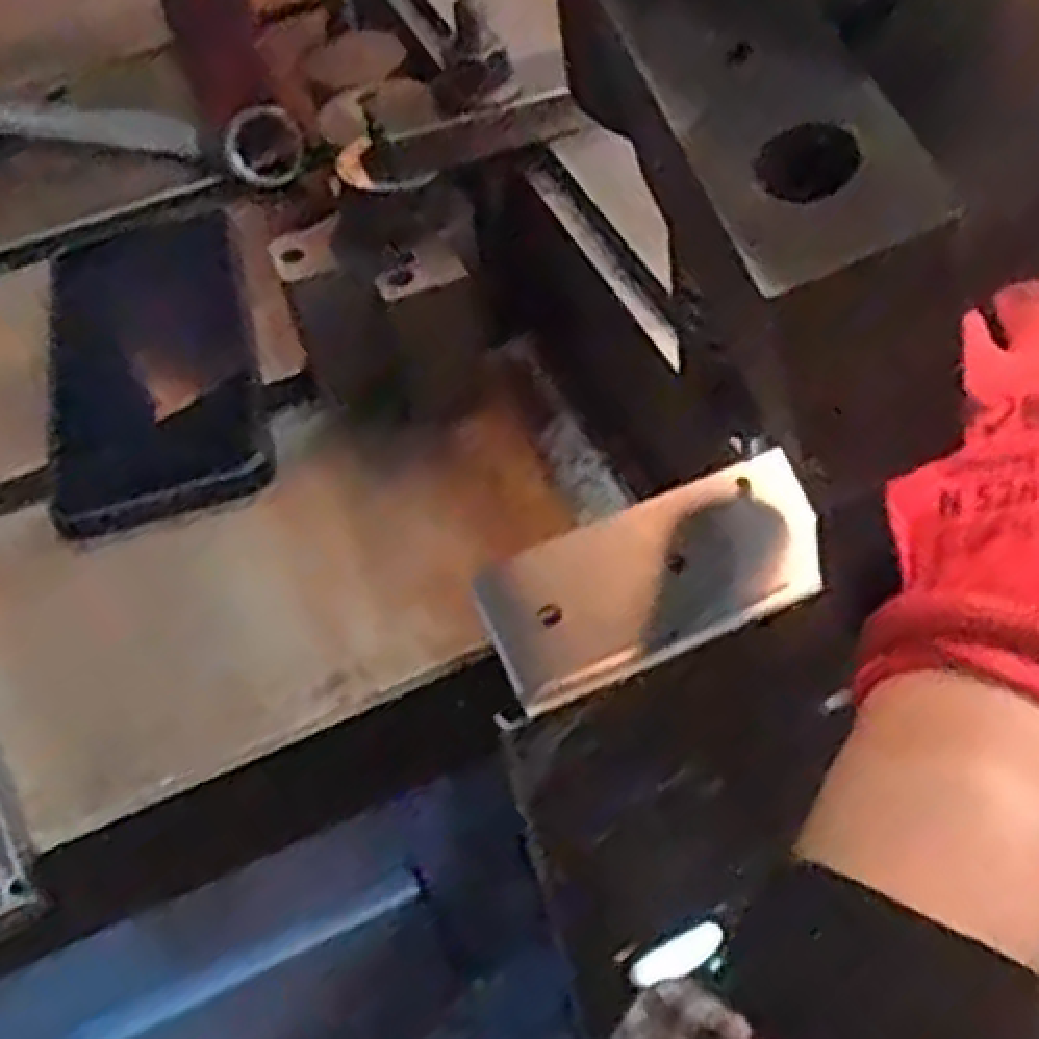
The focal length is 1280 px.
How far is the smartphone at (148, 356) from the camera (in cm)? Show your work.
Opposite edges: (163, 222), (160, 520)
Real size across the line of sight ≈ 11.9 cm
Apparent size = √((163 - 160)² + (520 - 222)²) = 298 px
Distance = focal length · real size / apparent size = 1280 · 11.9 / 298 = 51.1 cm
